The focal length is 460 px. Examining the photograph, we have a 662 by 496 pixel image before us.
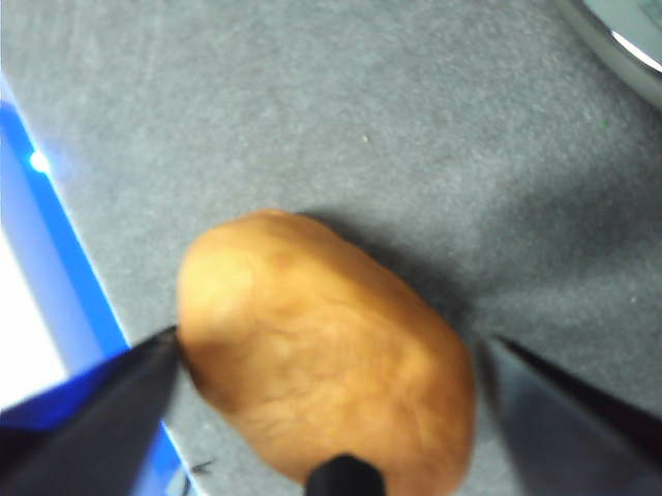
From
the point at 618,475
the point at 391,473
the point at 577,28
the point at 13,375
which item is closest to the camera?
the point at 618,475

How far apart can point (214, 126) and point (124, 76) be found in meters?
0.035

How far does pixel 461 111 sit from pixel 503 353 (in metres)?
0.076

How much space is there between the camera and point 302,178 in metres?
0.155

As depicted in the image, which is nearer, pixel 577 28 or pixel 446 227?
pixel 577 28

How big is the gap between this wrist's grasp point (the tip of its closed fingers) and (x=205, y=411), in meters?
0.066

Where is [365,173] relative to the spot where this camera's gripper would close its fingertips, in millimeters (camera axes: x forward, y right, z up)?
(18, 9, 50)

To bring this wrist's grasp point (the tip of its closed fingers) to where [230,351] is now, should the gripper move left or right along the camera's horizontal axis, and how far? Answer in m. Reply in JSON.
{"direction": "left", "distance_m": 0.025}

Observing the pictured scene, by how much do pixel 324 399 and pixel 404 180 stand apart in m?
0.077

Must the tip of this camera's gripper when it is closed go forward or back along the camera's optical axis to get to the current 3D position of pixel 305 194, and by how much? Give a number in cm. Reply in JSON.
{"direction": "forward", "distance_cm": 2.1}

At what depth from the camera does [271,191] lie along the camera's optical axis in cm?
15.6

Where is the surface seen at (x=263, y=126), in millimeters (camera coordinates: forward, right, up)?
(154, -25, 40)

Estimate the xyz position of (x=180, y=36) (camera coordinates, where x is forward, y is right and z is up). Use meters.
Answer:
(0.154, -0.052, 0.069)

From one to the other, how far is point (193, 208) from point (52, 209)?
55 millimetres

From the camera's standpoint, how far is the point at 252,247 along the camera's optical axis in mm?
114

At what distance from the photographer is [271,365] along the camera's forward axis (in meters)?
0.105

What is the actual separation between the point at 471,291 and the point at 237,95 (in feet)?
0.329

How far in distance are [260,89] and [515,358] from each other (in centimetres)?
11.2

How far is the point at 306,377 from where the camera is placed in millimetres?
103

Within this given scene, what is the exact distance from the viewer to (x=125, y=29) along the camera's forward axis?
15.6 cm

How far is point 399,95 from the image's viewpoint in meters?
0.149

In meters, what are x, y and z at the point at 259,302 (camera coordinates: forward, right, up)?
(0.108, -0.019, -0.013)

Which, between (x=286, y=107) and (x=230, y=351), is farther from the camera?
(x=286, y=107)

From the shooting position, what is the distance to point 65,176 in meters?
0.164

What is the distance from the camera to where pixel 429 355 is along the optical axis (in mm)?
106

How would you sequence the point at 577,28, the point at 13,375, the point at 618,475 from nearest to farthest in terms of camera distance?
the point at 618,475, the point at 577,28, the point at 13,375

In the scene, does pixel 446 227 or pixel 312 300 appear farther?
pixel 446 227
